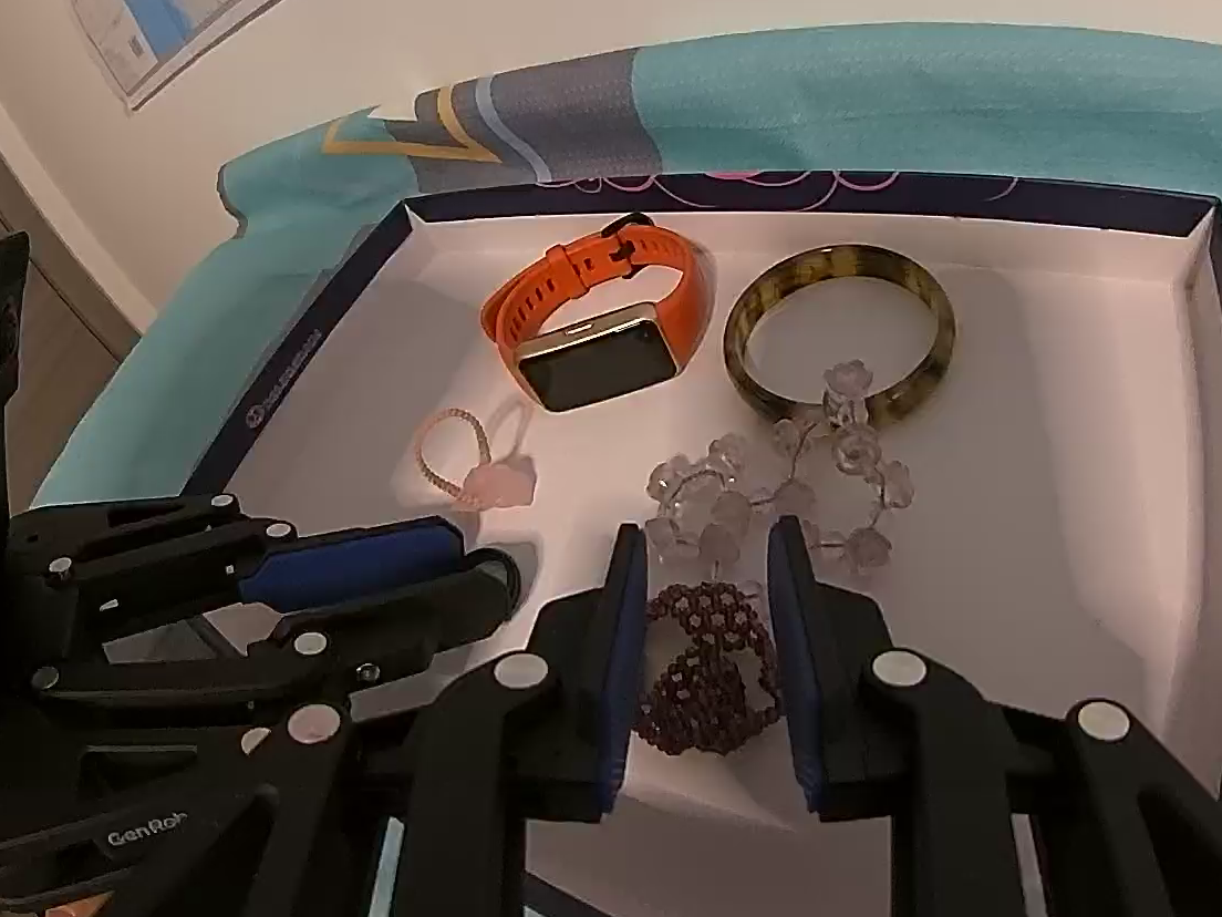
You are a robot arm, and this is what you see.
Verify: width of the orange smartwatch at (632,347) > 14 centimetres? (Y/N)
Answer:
N
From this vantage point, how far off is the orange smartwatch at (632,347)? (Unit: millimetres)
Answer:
approximately 181 millimetres
